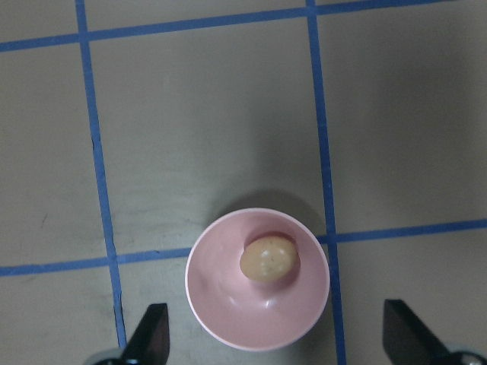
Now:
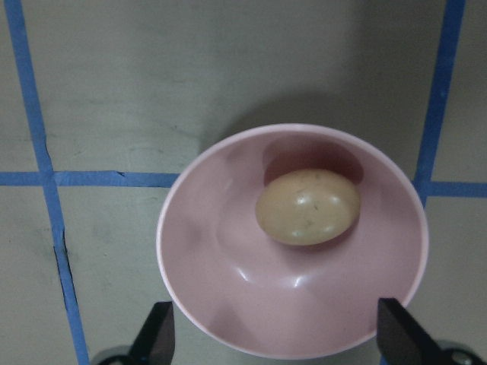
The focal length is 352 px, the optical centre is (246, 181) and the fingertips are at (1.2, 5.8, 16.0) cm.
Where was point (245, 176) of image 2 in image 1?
[232, 243]
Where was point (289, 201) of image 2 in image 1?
[257, 256]
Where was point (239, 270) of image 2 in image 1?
[232, 301]
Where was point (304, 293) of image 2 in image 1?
[271, 310]
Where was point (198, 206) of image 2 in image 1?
[205, 264]
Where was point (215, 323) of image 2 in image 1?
[222, 334]
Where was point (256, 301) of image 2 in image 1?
[244, 319]
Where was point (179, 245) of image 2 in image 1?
[197, 286]
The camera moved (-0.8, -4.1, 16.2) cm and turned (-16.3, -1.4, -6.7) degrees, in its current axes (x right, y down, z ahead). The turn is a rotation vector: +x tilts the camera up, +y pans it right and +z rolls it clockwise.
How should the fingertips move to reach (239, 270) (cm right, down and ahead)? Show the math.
Same point in image 1: (232, 301)
Lens distortion: small
Corrected for the turn = (232, 301) rotated by (16.3, 1.4, 6.7) degrees = (234, 195)
Parallax in y = 195 - 270 = -75 px
Pixels from centre = 195 - 181 = 14 px
Depth = (focal length · move down - pixels from centre · move ahead) / parallax = (352 · (-4.1) - 14 · 16.2) / (-75) = (-1443.2 - 226.8) / (-75) = -1670 / (-75) = 22.3 cm
Right of the camera = (x - centre x) · depth / focal length = (239 - 246) · 22.3 / 352 = -0.4 cm
Down from the camera = (y - centre y) · depth / focal length = (270 - 181) · 22.3 / 352 = 5.6 cm
From the fingertips = (right, down, depth) - fingertips = (-0.4, 5.6, 22.3) - (1.2, 5.8, 16.0) = (-1.6, -0.2, 6.3) cm
Would the fingertips close on that exact spot? no
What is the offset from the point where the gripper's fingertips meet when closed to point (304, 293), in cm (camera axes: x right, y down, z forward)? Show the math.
Same point in image 1: (271, 310)
Lens distortion: small
Corrected for the turn = (271, 310) rotated by (16.3, 1.4, 6.7) degrees = (269, 207)
Parallax in y = 207 - 293 = -86 px
Pixels from centre = 207 - 181 = 26 px
Depth = (focal length · move down - pixels from centre · move ahead) / parallax = (352 · (-4.1) - 26 · 16.2) / (-86) = (-1443.2 - 421.2) / (-86) = -1864.4 / (-86) = 21.7 cm
Right of the camera = (x - centre x) · depth / focal length = (304 - 246) · 21.7 / 352 = 3.6 cm
Down from the camera = (y - centre y) · depth / focal length = (293 - 181) · 21.7 / 352 = 6.9 cm
From the fingertips = (right, down, depth) - fingertips = (3.6, 6.9, 21.7) - (1.2, 5.8, 16.0) = (2.4, 1.1, 5.7) cm
Would the fingertips close on that exact spot? no
